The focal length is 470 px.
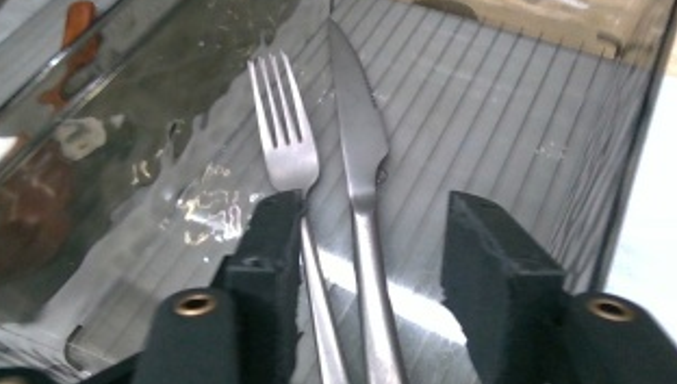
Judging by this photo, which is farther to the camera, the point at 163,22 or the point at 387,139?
the point at 387,139

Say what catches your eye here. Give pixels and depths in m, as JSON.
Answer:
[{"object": "fork", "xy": [287, 137], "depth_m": 0.218}]

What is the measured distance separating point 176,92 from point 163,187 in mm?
41

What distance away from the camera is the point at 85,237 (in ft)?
0.581

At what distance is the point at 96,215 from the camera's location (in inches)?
6.90

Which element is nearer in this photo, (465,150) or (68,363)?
(68,363)

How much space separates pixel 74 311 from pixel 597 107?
0.248 metres

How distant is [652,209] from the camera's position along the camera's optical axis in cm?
20.3

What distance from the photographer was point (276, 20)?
22.6 cm

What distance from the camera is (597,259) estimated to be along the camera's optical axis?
0.361 ft

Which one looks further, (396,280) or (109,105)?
(396,280)

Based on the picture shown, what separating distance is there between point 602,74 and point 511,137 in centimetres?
6.2

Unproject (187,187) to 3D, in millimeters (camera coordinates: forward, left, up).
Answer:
(211, 68, 2)

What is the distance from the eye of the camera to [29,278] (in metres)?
0.164

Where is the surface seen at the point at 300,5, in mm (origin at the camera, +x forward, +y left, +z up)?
(239, 19, 95)

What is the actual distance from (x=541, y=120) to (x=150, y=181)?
0.176 meters

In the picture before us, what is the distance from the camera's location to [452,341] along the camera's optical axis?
17.4 cm

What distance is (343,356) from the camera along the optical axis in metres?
0.172
